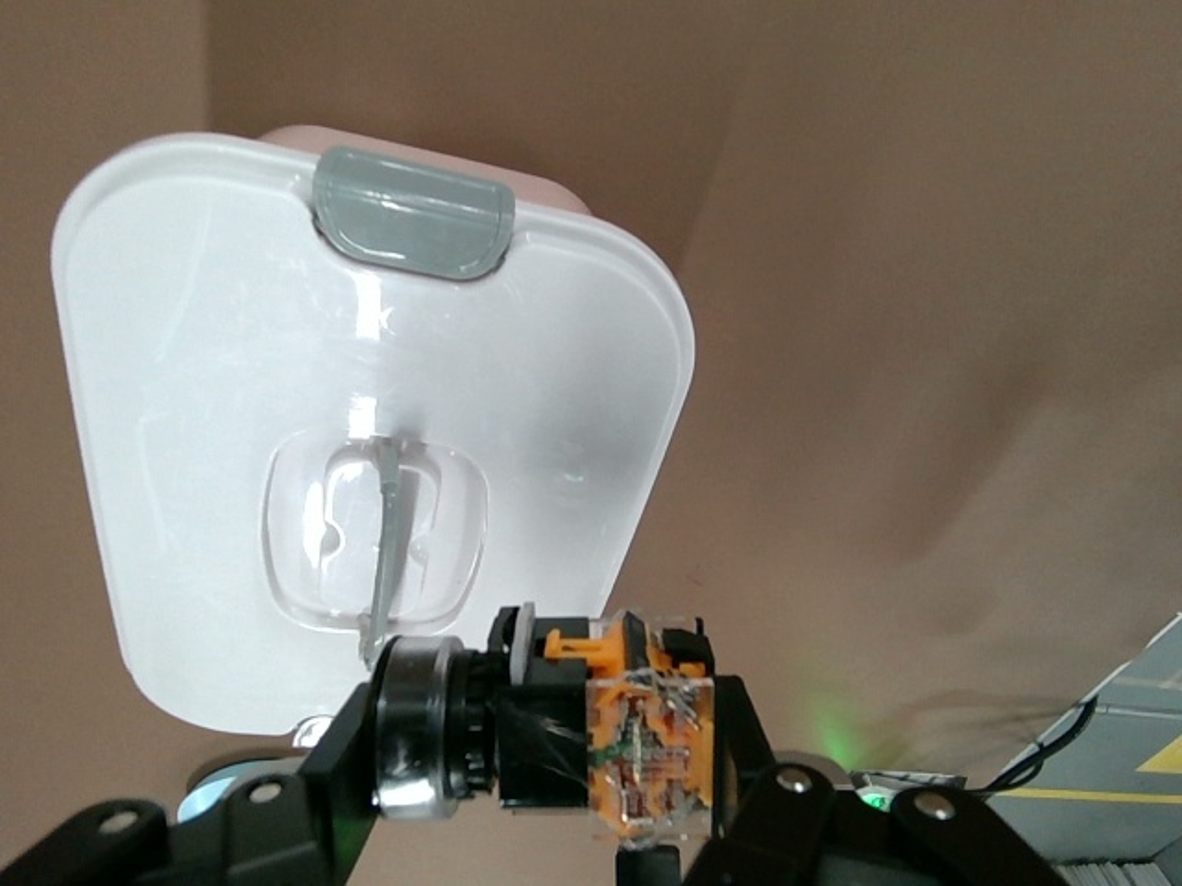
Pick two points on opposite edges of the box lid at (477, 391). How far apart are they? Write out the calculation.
True size ≈ 24.5 cm
Endpoints: (83, 459), (691, 355)
Size in pixels = √((691 - 83)² + (459 - 355)²) = 617 px
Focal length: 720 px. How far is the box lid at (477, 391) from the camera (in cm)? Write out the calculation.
Depth = focal length · true size / size in pixels = 720 · 24.5 / 617 = 28.6 cm
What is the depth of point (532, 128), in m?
0.373
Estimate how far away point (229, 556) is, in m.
0.322
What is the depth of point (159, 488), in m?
0.293
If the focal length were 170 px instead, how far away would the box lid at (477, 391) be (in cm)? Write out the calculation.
Depth = focal length · true size / size in pixels = 170 · 24.5 / 617 = 6.8 cm
